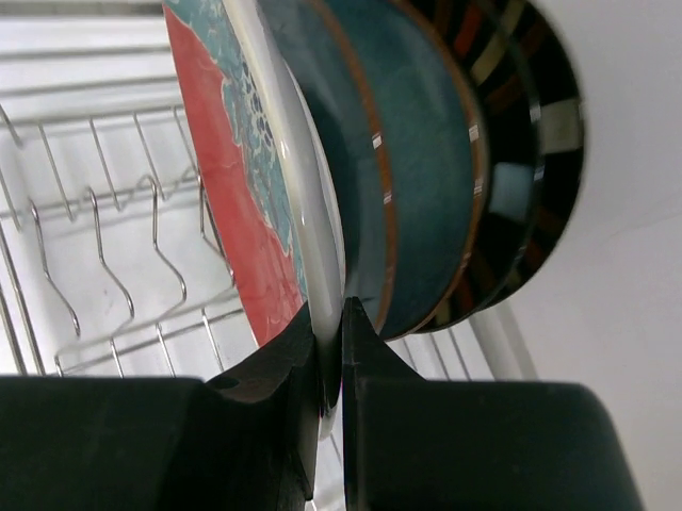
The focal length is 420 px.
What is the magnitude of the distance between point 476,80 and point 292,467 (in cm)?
20.1

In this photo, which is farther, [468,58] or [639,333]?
[639,333]

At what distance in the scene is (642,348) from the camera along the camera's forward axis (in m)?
0.294

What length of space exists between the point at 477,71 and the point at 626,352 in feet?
0.776

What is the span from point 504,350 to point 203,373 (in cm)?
28.1

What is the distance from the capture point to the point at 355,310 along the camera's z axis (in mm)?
126

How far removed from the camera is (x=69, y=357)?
27.8 cm

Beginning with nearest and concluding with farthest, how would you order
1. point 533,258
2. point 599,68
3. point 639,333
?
point 533,258
point 599,68
point 639,333

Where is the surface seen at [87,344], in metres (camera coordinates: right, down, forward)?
(-0.180, 0.063, 0.284)

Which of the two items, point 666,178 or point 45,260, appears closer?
point 666,178

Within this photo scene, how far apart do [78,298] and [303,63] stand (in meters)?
0.242

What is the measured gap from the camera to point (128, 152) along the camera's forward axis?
0.324 metres

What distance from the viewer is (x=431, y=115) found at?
7.06 inches

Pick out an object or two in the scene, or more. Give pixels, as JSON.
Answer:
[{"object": "dark striped-rim plate", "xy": [542, 138]}]

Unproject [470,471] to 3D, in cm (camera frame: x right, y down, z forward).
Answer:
(0.8, 1.5, 2.9)

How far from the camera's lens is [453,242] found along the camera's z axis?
0.634ft

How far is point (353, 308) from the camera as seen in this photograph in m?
0.129

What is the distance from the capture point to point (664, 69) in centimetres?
23.4
